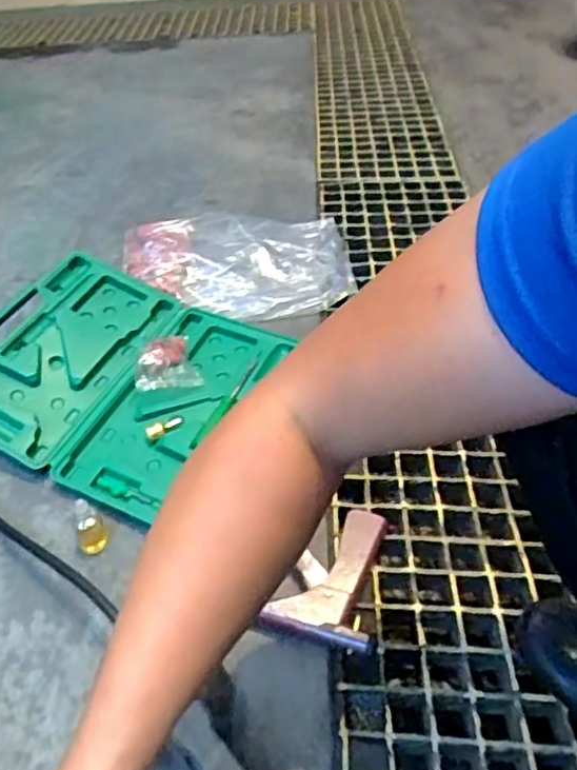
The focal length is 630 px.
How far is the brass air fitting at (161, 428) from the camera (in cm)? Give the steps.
Edge pixels: (146, 437), (182, 418)
Physical size ≈ 5.0 cm
Apparent size = √((182 − 146)² + (437 − 418)²) = 41 px
Distance = focal length × physical size / apparent size = 630 × 5.0 / 41 = 76.8 cm
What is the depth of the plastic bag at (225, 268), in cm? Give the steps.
Edge pixels: (122, 262), (352, 272)
Physical size ≈ 38.0 cm
Apparent size = √((352 − 122)² + (272 − 262)²) = 230 px
Distance = focal length × physical size / apparent size = 630 × 38.0 / 230 = 104.1 cm
